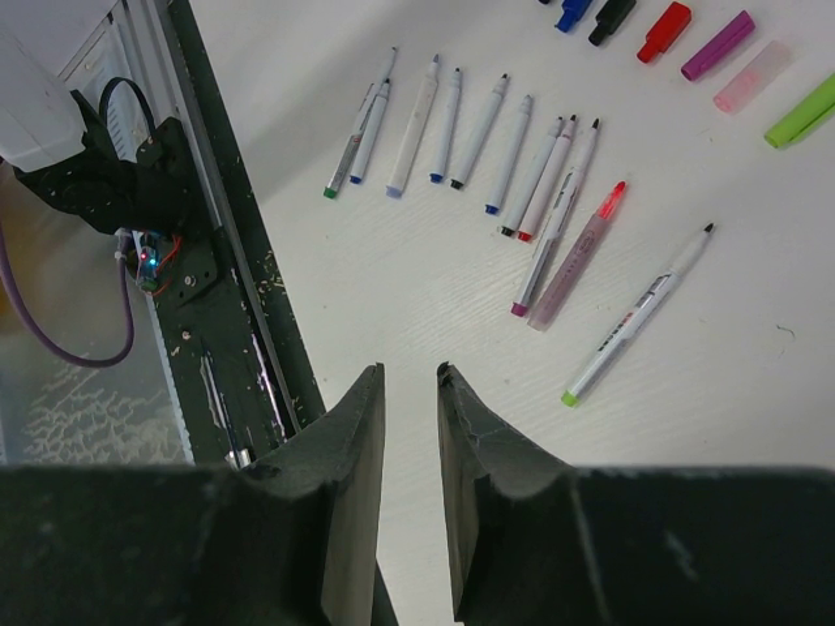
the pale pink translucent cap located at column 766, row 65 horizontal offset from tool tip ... Right by 20 cm.
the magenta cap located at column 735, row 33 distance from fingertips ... 28 cm.
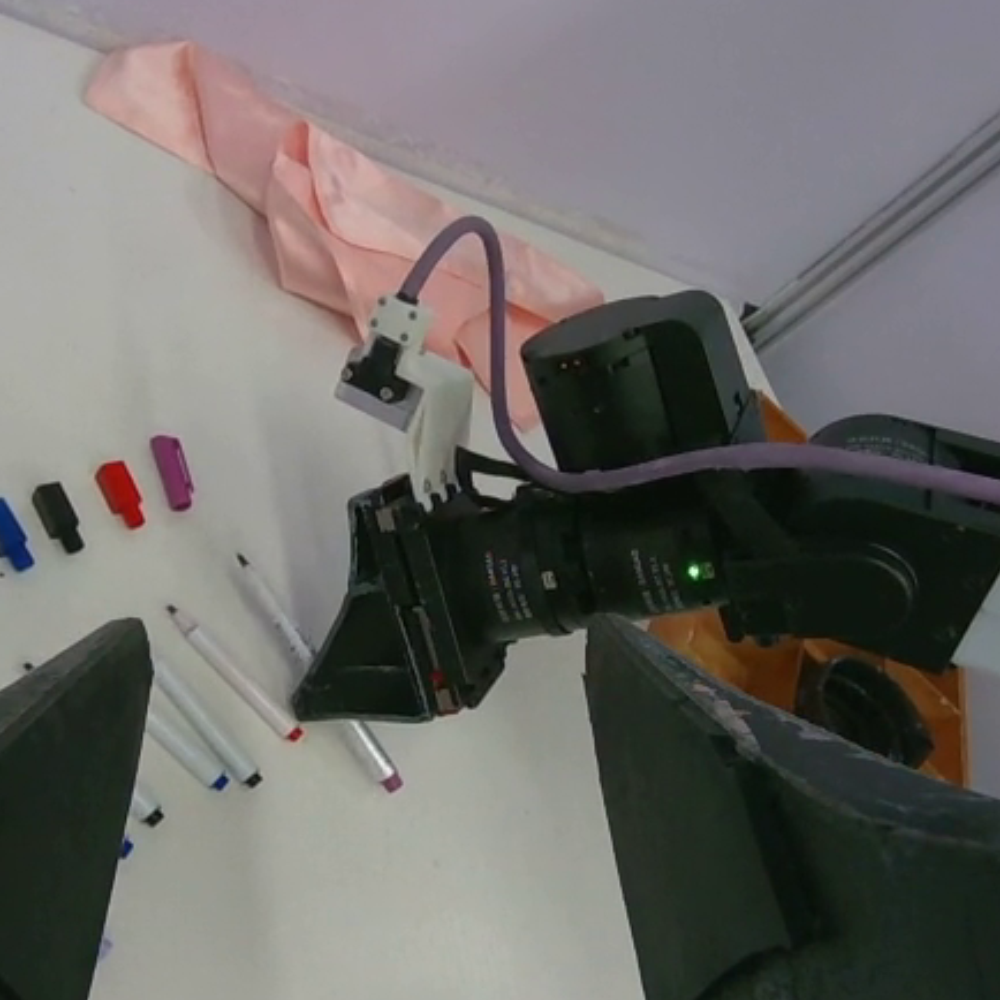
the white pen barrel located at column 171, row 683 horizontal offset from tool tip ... Left by 9 cm.
